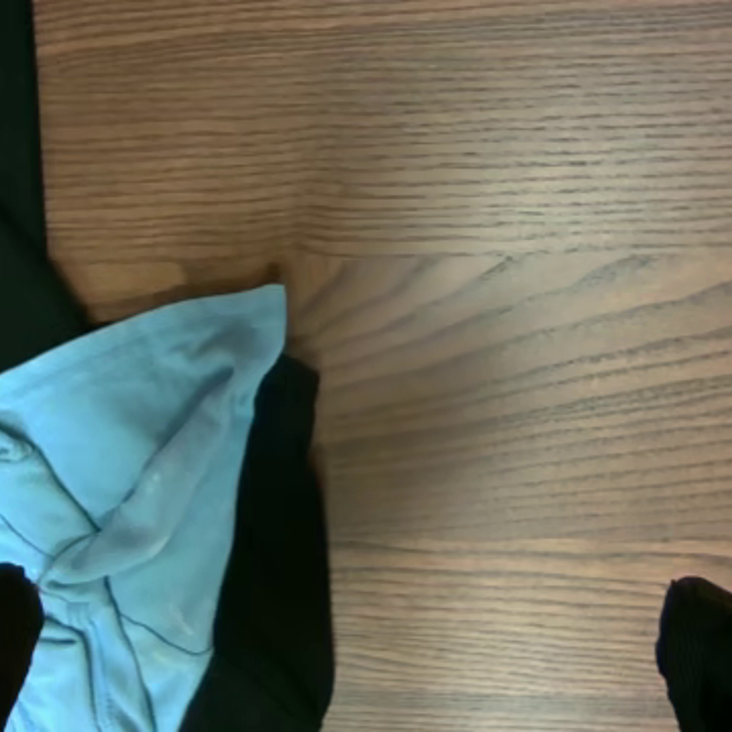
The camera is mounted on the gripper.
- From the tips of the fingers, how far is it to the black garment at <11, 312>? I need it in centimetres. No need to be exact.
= 23
